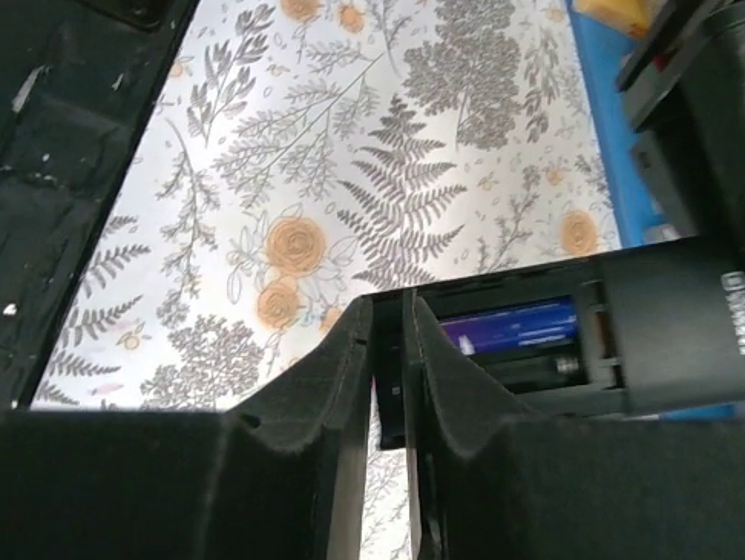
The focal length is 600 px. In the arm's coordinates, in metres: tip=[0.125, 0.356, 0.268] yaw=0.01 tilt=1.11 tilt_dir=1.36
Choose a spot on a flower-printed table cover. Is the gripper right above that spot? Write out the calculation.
Flower-printed table cover: at (370, 126)
Spot straight below the gripper: (387, 309)
Offset right in the image ≈ 0.090 m (measured parallel to the ground, though from here the point appears left of the landing spot)
Offset up in the image ≈ 0.148 m
Image right, in the arm's axes = (cos(yaw), sin(yaw)) = (cos(0.01), sin(0.01)) = (1.000, 0.010)
Image up, in the arm's axes = (-sin(yaw), cos(yaw)) = (-0.010, 1.000)
Move = offset right · image right + offset up · image up = 0.090 · (1.000, 0.010) + 0.148 · (-0.010, 1.000) = (0.089, 0.149) m
Goal = tip + move = (0.125, 0.356) + (0.089, 0.149) = (0.214, 0.505) m
Distance to move = √(0.089² + 0.149²) = 0.174 m
Lined up (within 0.02 m)? 0.174 ≥ 0.02, so no
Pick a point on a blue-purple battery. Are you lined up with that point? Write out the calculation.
Blue-purple battery: at (548, 321)
Spot straight below the gripper: (387, 309)
Offset right in the image ≈ 0.031 m
Offset up in the image ≈ -0.003 m
Image right, in the arm's axes = (cos(yaw), sin(yaw)) = (cos(0.01), sin(0.01)) = (1.000, 0.010)
Image up, in the arm's axes = (-sin(yaw), cos(yaw)) = (-0.010, 1.000)
Move = offset right · image right + offset up · image up = 0.031 · (1.000, 0.010) + (-0.003) · (-0.010, 1.000) = (0.031, -0.003) m
Goal = tip + move = (0.125, 0.356) + (0.031, -0.003) = (0.156, 0.353) m
Distance to move = √(0.031² + (-0.003)²) = 0.031 m
Lined up (within 0.02 m)? 0.031 ≥ 0.02, so no
